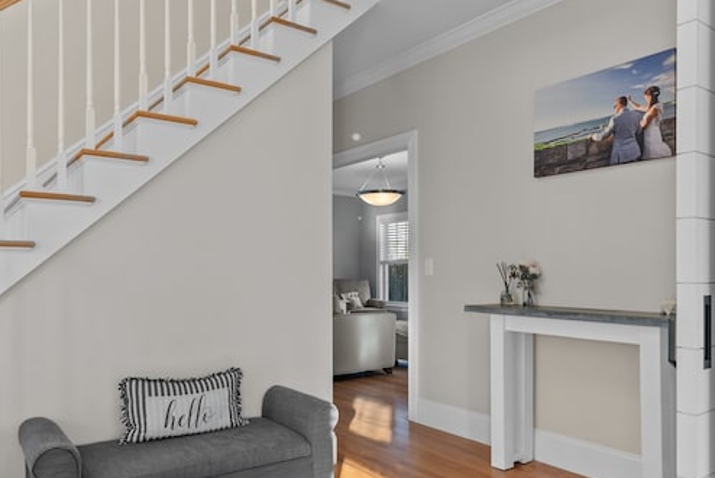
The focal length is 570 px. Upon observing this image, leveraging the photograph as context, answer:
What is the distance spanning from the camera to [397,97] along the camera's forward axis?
4496 mm

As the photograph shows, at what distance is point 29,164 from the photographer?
238 cm

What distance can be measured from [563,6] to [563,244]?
4.48 feet

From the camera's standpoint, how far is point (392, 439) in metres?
3.77

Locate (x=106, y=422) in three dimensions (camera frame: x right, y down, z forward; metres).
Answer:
(-1.14, 0.83, 2.52)

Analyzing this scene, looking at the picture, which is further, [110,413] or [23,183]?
[23,183]

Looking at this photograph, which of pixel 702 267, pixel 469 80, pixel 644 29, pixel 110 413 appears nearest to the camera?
pixel 702 267

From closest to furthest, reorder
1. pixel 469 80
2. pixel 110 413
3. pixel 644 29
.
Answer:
1. pixel 110 413
2. pixel 644 29
3. pixel 469 80

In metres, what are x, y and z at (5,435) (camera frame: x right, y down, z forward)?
(-1.46, 0.81, 2.27)

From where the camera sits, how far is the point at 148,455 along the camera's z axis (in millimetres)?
2251

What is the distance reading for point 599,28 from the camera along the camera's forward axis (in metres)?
3.26

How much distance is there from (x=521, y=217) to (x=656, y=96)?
3.16ft

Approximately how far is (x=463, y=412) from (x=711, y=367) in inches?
123

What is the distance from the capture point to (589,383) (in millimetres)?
3219

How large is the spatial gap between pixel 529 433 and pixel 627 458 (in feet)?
1.82

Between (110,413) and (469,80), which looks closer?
(110,413)

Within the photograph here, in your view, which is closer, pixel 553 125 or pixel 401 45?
pixel 553 125

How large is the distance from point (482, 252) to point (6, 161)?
2.97 metres

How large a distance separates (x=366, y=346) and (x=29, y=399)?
13.4ft

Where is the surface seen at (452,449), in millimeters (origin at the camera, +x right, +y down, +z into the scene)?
(588, 1315, 3581)

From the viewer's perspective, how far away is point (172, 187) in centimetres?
278

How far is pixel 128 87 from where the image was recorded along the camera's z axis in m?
3.74

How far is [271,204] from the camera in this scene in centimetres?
313
